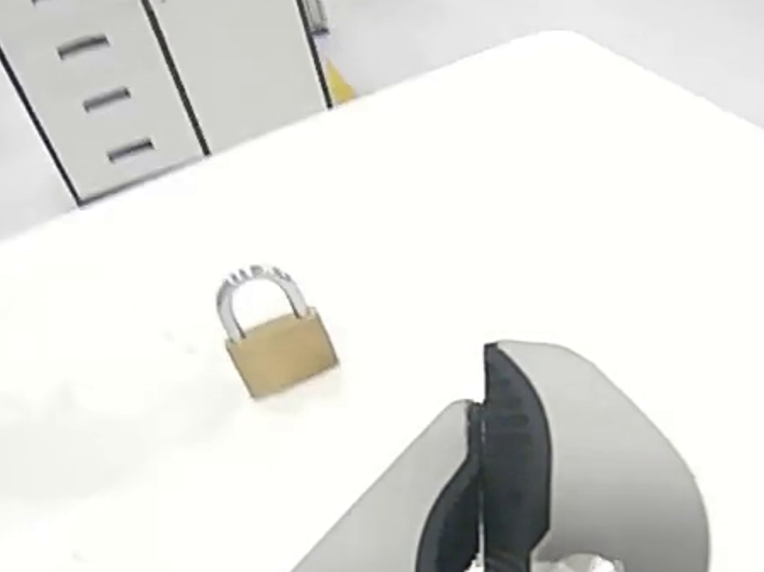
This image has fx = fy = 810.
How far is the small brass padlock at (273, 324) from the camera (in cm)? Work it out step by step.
Physical size ~ 4.2 cm
Edges: (228, 344), (311, 308)
Apparent size = sqrt((311 - 228)**2 + (344 - 308)**2) = 90 px
Distance from the camera = focal length * physical size / apparent size = 810 * 4.2 / 90 = 37.8 cm
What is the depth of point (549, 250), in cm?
41.4
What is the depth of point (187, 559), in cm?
31.8
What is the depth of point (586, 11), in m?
2.779
